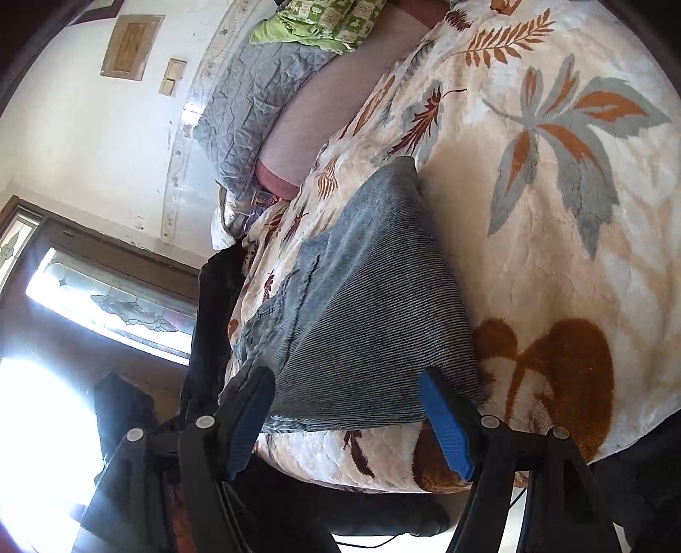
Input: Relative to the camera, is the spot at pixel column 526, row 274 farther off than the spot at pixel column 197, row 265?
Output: nope
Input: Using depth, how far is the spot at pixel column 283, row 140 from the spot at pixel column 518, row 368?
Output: Best guess: 77.7 centimetres.
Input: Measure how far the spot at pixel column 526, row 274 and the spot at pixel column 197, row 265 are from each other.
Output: Around 166.0 centimetres.
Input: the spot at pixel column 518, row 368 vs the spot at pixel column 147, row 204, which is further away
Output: The spot at pixel column 147, row 204, by depth.
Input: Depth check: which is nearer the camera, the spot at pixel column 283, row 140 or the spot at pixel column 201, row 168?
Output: I'd say the spot at pixel column 283, row 140.
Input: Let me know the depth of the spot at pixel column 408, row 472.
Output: Maybe 13.1 centimetres.
